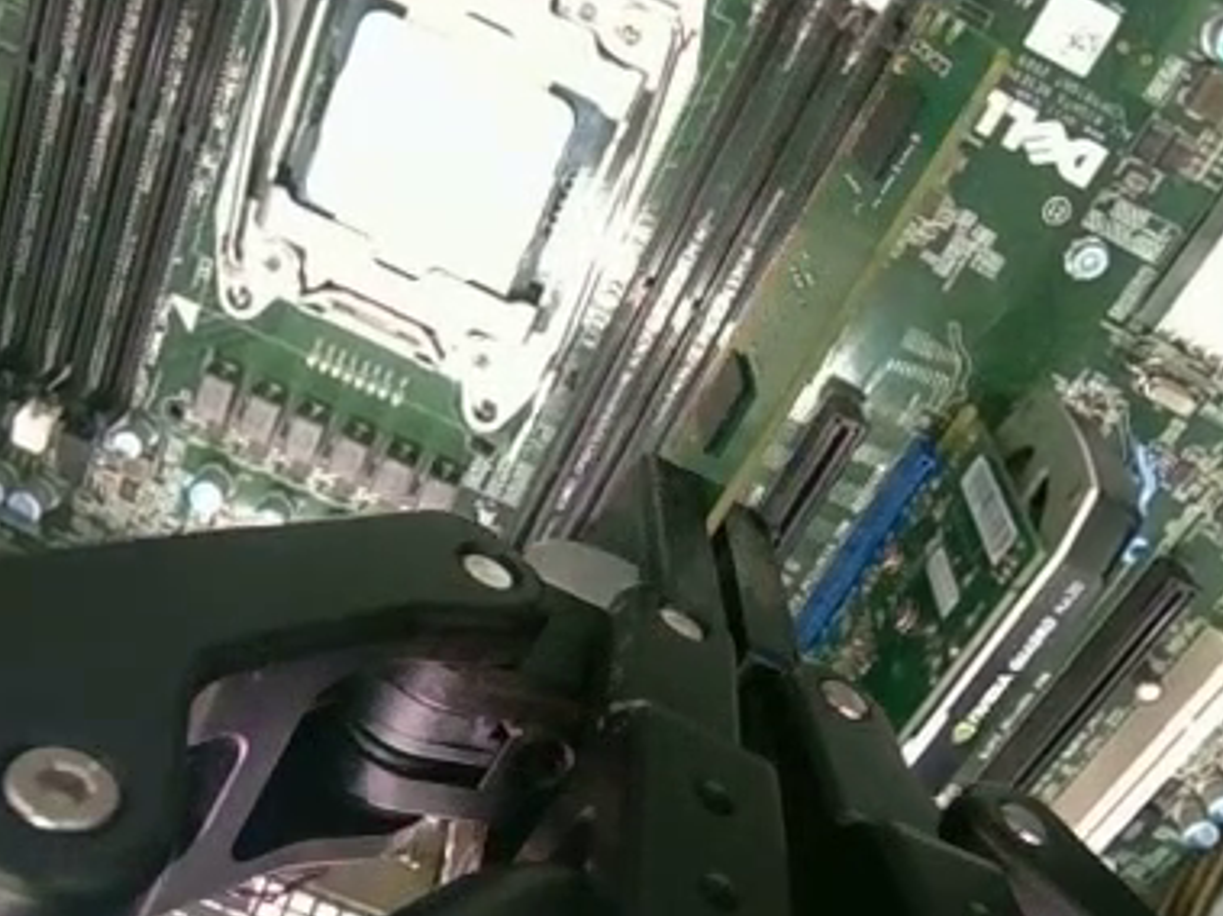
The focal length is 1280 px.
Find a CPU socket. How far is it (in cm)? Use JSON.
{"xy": [466, 98], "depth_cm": 23.5}
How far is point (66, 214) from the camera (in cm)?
25.8
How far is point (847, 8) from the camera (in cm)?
22.4
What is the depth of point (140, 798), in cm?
7.6
